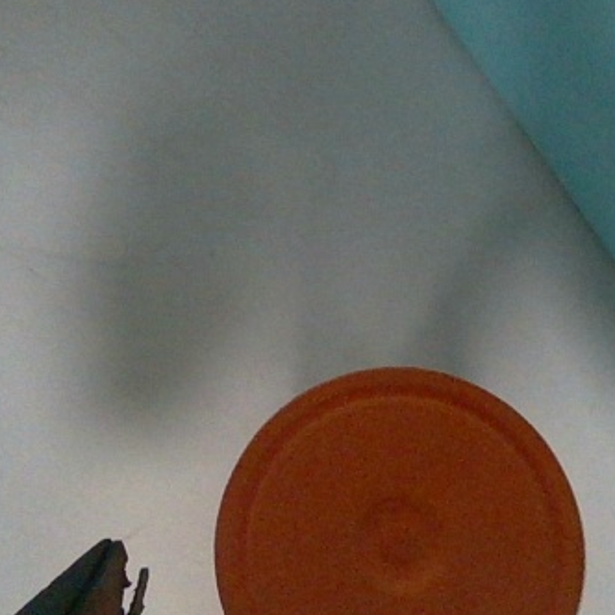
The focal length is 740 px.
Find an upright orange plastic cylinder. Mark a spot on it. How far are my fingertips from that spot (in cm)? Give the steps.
Where the fingertips would meet: at (394, 546), depth ≈ 10.0 cm
Upright orange plastic cylinder: at (401, 554), depth ≈ 9.3 cm
Ahead = object depth − fingertip depth = 9.3 − 10.0 = -0.7 cm
Right of the fingertips ≈ 0.0 cm
Down from the fingertips ≈ -0.1 cm
Straight-line distance = √(ahead² + right² + down²) = √((-0.7)² + 0.0² + (-0.1)²) = 0.7 cm
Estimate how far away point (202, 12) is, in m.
0.203
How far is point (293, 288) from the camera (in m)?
0.184
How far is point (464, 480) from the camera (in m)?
0.096
